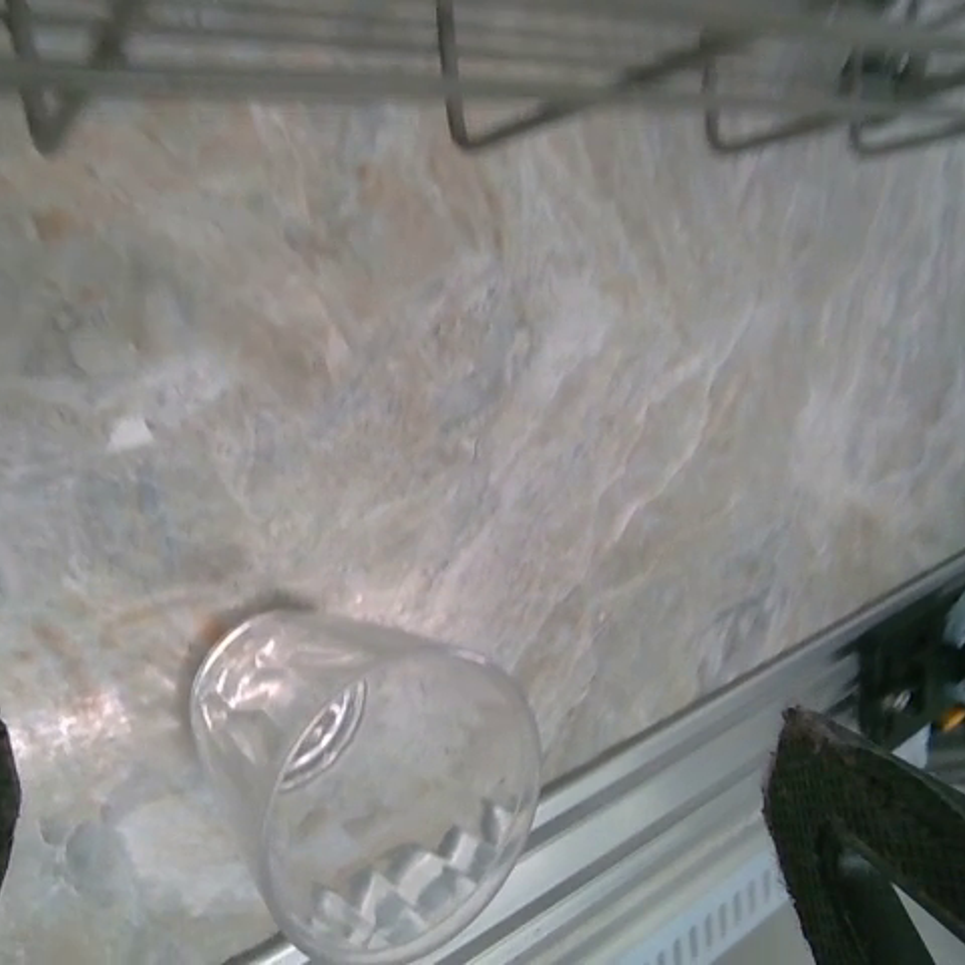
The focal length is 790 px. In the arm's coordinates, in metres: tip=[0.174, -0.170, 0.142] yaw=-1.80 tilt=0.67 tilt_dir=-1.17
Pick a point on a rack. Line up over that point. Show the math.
Rack: pixel (911, 71)
Going straight down, the gripper lands at: (118, 564)
Gap right in the picture ≈ 0.328 m
Gap up in the picture ≈ 0.180 m
Picture right, in the arm's axes = (cos(yaw), sin(yaw)) = (cos(-1.80), sin(-1.80)) = (-0.227, -0.974)
Picture up, in the arm's axes = (-sin(yaw), cos(yaw)) = (0.974, -0.227)
Move = gap right × picture right + gap up × picture up = 0.328 × (-0.227, -0.974) + 0.180 × (0.974, -0.227) = (0.101, -0.360) m
Goal = tip + move = (0.174, -0.170) + (0.101, -0.360) = (0.275, -0.530) m
Distance to move = √(0.101² + (-0.360)²) = 0.374 m
Lined up to begin with (within 0.02 m)? 0.374 ≥ 0.02, so no
